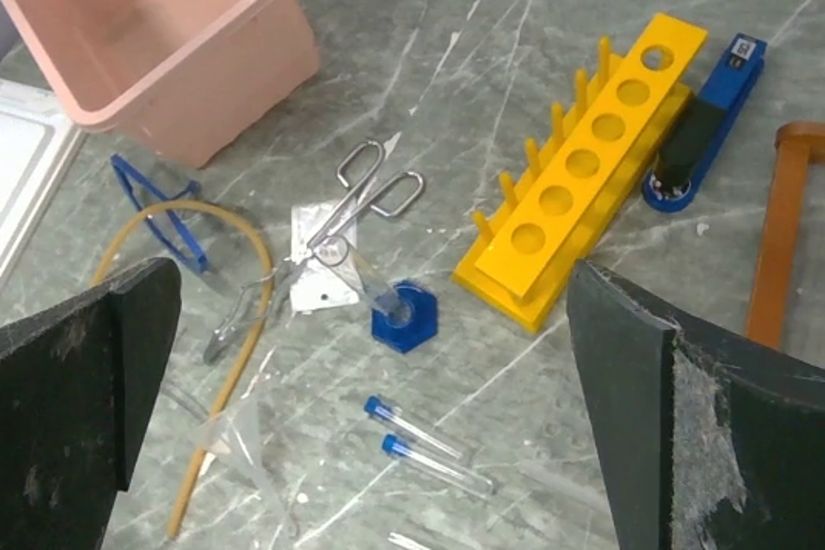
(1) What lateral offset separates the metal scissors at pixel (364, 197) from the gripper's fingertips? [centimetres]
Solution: left by 2.4
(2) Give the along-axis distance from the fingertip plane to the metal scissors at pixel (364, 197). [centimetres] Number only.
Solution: 28.9
